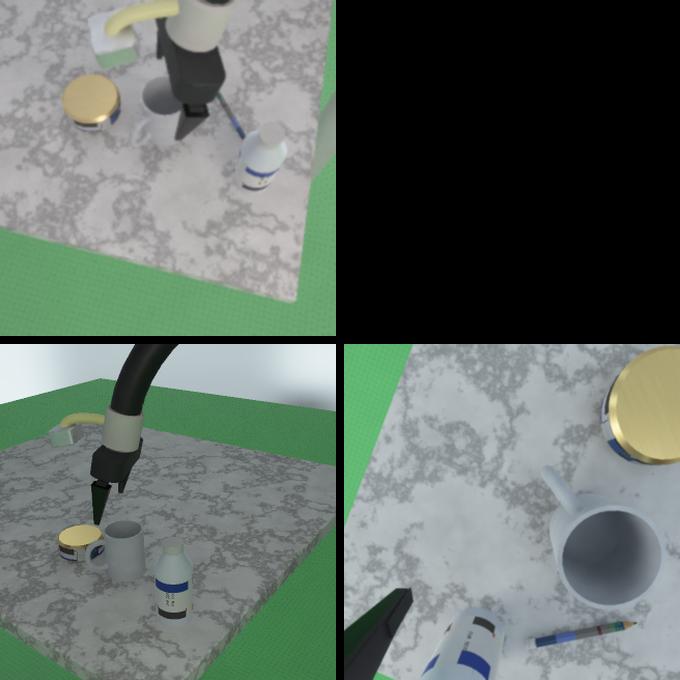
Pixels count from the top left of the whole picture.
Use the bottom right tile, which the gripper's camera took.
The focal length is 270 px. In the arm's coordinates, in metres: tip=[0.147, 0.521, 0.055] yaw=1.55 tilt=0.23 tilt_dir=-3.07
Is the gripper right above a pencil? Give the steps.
Pencil: pixel (577, 634)
Going straight down, the gripper lands at: (540, 523)
Gap right in the picture ~ 0.036 m
Gap up in the picture ~ -0.105 m
Picture right, in the arm's axes = (cos(yaw), sin(yaw)) = (cos(1.55), sin(1.55)) = (0.021, 1.000)
Picture up, in the arm's axes = (-sin(yaw), cos(yaw)) = (-1.000, 0.021)
Move = gap right * picture right + gap up * picture up = 0.036 * (0.021, 1.000) + (-0.105) * (-1.000, 0.021) = (0.106, 0.034) m
New position = tip + move = (0.147, 0.521) + (0.106, 0.034) = (0.253, 0.555) m
Length of the move = sqrt(0.106**2 + 0.034**2) = 0.111 m
Lined up (within 0.02 m)? 0.111 >= 0.02, so no
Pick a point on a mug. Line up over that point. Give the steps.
Mug: pixel (603, 547)
Going straight down, the gripper lands at: (540, 523)
Gap right in the picture ~ 0.057 m
Gap up in the picture ~ -0.021 m
Picture right, in the arm's axes = (cos(yaw), sin(yaw)) = (cos(1.55), sin(1.55)) = (0.021, 1.000)
Picture up, in the arm's axes = (-sin(yaw), cos(yaw)) = (-1.000, 0.021)
Move = gap right * picture right + gap up * picture up = 0.057 * (0.021, 1.000) + (-0.021) * (-1.000, 0.021) = (0.022, 0.057) m
New position = tip + move = (0.147, 0.521) + (0.022, 0.057) = (0.169, 0.578) m
Length of the move = sqrt(0.022**2 + 0.057**2) = 0.061 m
Lined up already (within 0.02 m)? 0.061 >= 0.02, so no
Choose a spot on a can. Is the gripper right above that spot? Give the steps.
Can: pixel (662, 406)
Going straight down, the gripper lands at: (540, 523)
Gap right in the picture ~ 0.086 m
Gap up in the picture ~ 0.095 m
Picture right, in the arm's axes = (cos(yaw), sin(yaw)) = (cos(1.55), sin(1.55)) = (0.021, 1.000)
Picture up, in the arm's axes = (-sin(yaw), cos(yaw)) = (-1.000, 0.021)
Move = gap right * picture right + gap up * picture up = 0.086 * (0.021, 1.000) + 0.095 * (-1.000, 0.021) = (-0.093, 0.088) m
New position = tip + move = (0.147, 0.521) + (-0.093, 0.088) = (0.054, 0.609) m
Length of the move = sqrt((-0.093)**2 + 0.088**2) = 0.128 m
Lined up (within 0.02 m)? 0.128 >= 0.02, so no
